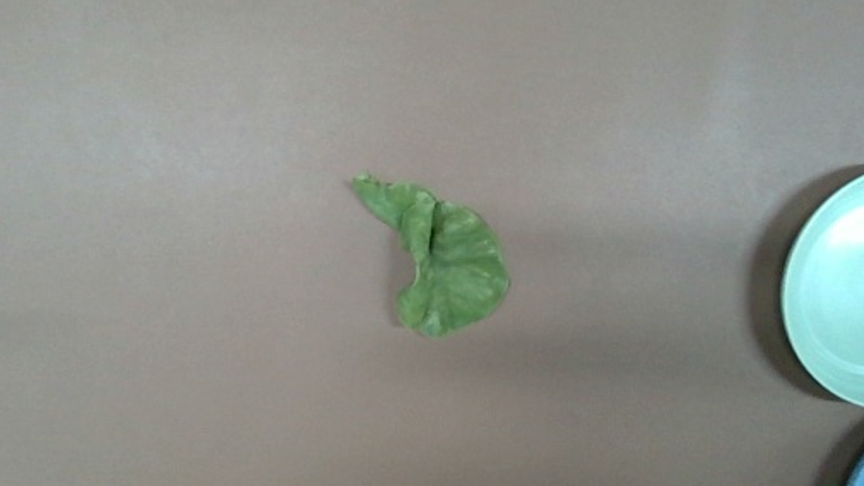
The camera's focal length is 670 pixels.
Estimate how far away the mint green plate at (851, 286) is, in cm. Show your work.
Real span ≈ 17.5 cm
Edge pixels: (852, 182), (852, 401)
Span in the image = 401 − 182 = 219 px
Distance from the camera = focal length × real span ÷ span in the image = 670 × 17.5 ÷ 219 = 53.5 cm
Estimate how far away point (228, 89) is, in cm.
50.9
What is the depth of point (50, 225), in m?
0.519
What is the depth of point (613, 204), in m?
0.526
